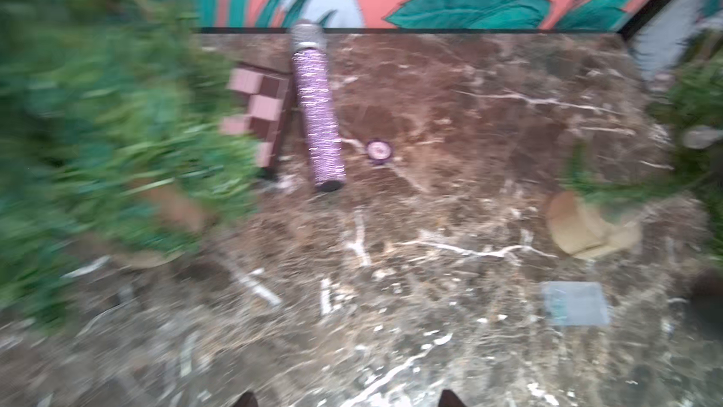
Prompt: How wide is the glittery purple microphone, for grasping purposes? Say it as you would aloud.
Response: Four centimetres.

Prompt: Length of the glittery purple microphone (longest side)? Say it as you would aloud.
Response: Twenty-three centimetres.

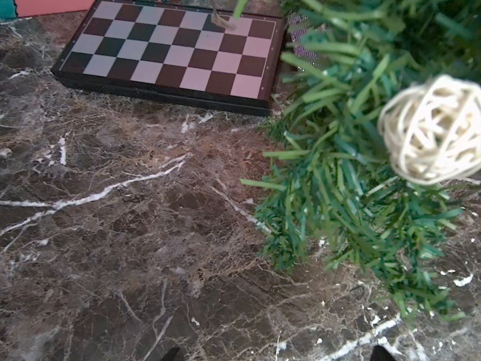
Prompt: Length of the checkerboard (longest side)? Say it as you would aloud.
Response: Twenty-eight centimetres.

